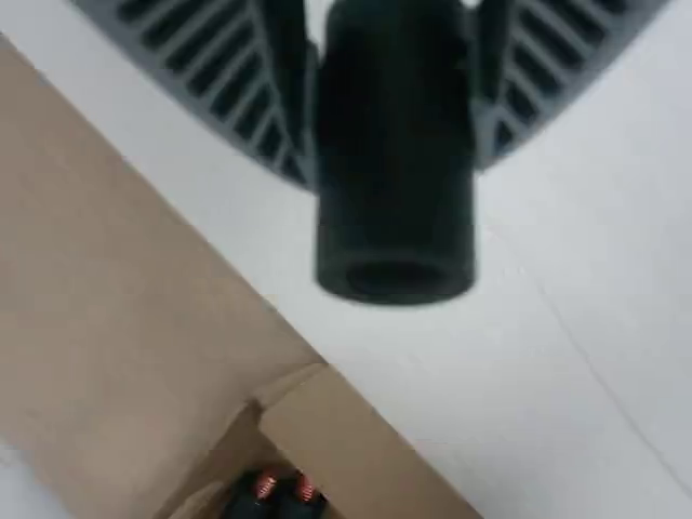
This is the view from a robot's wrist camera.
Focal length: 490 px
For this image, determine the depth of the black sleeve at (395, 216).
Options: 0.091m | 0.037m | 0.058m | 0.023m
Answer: 0.058m
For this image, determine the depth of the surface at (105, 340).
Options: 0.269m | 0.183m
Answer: 0.269m
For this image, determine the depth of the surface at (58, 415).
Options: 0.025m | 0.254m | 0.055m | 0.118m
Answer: 0.254m
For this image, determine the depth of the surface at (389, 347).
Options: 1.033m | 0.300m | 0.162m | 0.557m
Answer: 0.300m
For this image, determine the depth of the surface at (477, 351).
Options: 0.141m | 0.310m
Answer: 0.310m
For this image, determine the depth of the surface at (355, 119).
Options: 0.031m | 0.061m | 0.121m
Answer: 0.061m
